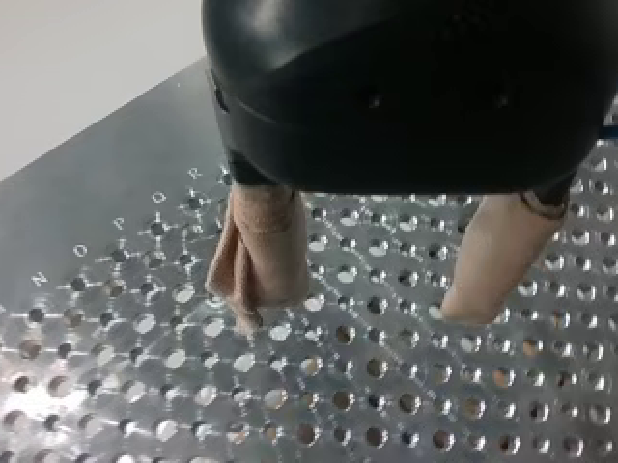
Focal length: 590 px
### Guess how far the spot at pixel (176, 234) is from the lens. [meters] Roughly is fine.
0.27

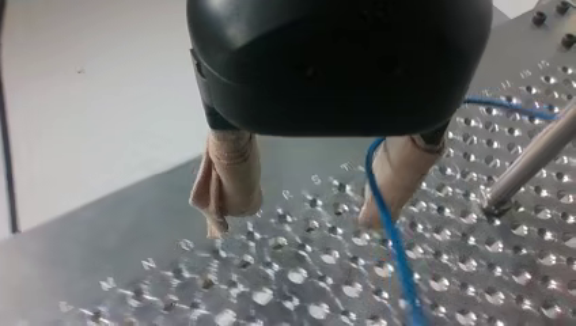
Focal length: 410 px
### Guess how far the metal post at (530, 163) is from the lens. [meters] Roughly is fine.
0.20

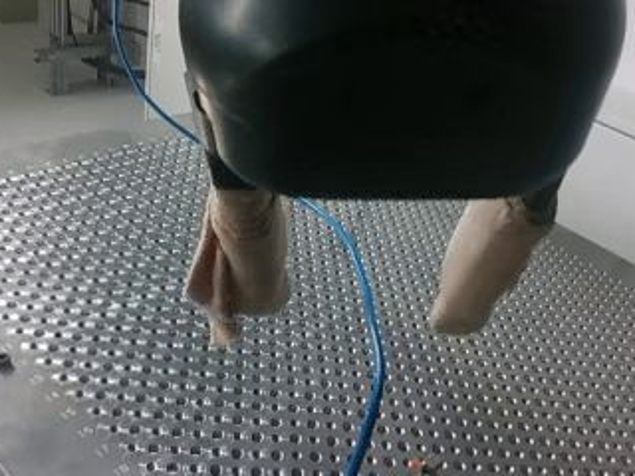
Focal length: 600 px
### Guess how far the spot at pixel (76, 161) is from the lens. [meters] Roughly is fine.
0.69

